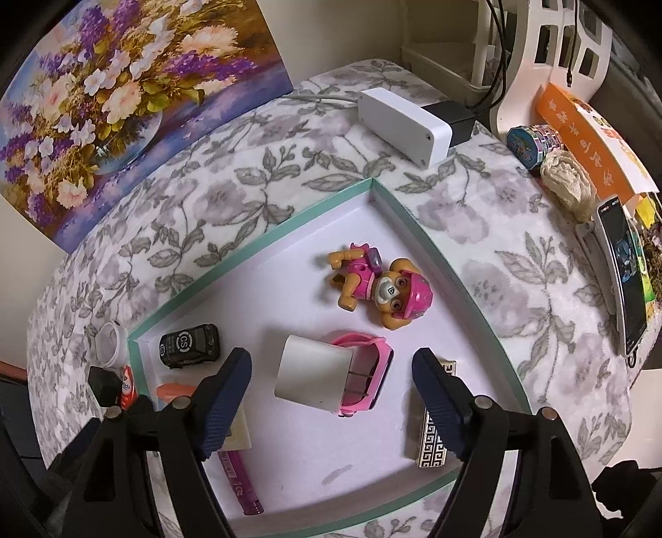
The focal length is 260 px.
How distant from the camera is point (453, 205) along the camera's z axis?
20.9cm

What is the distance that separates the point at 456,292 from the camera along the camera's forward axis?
16.8 cm

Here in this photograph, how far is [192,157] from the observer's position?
0.309 m

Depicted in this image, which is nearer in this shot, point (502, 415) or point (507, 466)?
point (502, 415)

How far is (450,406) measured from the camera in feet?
0.237

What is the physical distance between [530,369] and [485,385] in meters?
0.047

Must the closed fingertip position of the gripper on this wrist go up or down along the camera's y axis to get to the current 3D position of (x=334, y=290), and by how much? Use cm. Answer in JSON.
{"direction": "up", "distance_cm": 3.2}

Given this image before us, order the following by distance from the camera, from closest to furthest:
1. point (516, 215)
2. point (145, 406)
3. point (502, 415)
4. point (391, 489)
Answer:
point (502, 415) < point (145, 406) < point (391, 489) < point (516, 215)

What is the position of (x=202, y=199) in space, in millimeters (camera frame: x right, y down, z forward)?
(-155, -104, 270)

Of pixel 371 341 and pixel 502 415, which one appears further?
pixel 371 341

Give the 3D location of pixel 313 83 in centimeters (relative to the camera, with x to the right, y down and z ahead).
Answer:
(-2.6, -32.4, 31.5)

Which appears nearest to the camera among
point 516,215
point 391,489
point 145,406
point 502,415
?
point 502,415

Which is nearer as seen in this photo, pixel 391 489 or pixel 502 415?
pixel 502 415

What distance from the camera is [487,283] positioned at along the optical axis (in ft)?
0.598

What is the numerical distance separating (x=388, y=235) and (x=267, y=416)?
0.181m

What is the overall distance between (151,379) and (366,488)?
22.9cm

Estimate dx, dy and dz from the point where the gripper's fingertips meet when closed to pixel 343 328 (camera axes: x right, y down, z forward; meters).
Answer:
(0.009, -0.003, 0.063)

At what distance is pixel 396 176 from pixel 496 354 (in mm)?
184

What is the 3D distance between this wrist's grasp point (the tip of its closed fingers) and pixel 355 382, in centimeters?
4.8

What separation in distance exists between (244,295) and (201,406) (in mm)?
153

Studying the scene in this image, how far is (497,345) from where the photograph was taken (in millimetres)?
143

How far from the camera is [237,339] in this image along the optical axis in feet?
0.673

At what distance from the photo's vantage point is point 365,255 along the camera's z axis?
18.4cm

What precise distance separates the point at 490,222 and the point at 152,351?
366 millimetres

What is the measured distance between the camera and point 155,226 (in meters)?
0.270

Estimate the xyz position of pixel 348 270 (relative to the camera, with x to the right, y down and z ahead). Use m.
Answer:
(0.013, -0.010, 0.180)

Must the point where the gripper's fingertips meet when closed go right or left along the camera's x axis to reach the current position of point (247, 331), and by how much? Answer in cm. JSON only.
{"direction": "left", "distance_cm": 7.1}
